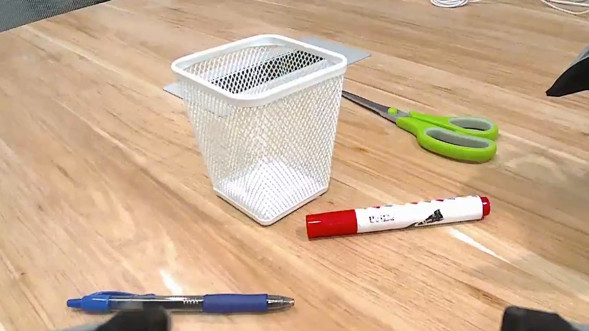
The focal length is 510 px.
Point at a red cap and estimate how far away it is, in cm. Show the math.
Location: (335, 223)
Endpoints: (306, 226), (356, 220)
Span in pixels = sqrt((356 - 306)^2 + (226 - 220)^2) = 50 px
Physical span ≈ 3.6 cm
Depth = focal length * physical span / span in pixels = 510 * 3.6 / 50 = 36.7 cm
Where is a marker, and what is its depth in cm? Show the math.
Location: (465, 208)
Endpoints: (306, 226), (490, 206)
Span in pixels = sqrt((490 - 306)^2 + (226 - 206)^2) = 185 px
Physical span ≈ 13.5 cm
Depth = focal length * physical span / span in pixels = 510 * 13.5 / 185 = 37.2 cm
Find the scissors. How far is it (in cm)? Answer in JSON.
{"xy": [465, 139], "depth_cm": 46.1}
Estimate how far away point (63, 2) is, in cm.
101.8
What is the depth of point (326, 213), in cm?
36.4
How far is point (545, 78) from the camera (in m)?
0.610
